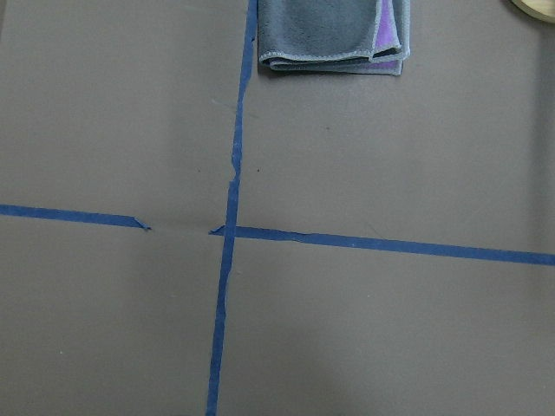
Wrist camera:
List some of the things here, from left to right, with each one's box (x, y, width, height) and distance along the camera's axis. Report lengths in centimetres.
1. blue tape strip: [0, 205, 150, 25], 37.6 cm
2. blue tape strip: [206, 0, 52, 416], 36.6 cm
3. blue tape strip: [210, 226, 345, 40], 35.3 cm
4. gray folded cloth: [258, 0, 152, 75], 34.9 cm

